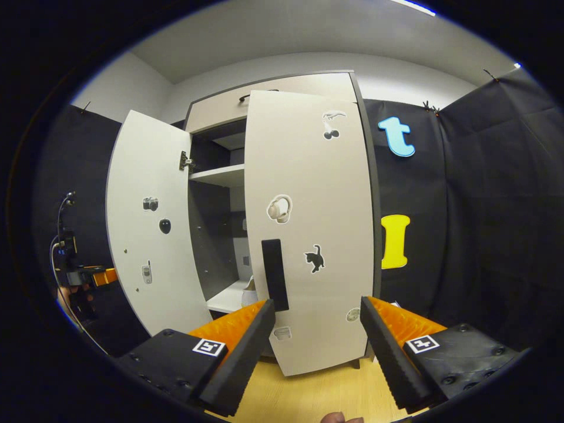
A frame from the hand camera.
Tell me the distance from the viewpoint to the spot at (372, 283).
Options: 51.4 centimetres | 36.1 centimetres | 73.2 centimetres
36.1 centimetres

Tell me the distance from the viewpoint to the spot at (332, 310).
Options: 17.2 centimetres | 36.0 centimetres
36.0 centimetres

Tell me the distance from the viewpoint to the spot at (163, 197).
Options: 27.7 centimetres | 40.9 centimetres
40.9 centimetres

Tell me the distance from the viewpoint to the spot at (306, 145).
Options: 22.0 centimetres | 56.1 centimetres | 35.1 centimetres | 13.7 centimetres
35.1 centimetres

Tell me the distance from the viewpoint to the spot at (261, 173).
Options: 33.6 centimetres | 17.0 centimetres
33.6 centimetres

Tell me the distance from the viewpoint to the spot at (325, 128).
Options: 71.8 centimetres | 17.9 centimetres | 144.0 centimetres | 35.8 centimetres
35.8 centimetres

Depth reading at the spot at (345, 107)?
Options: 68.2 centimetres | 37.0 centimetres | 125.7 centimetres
37.0 centimetres

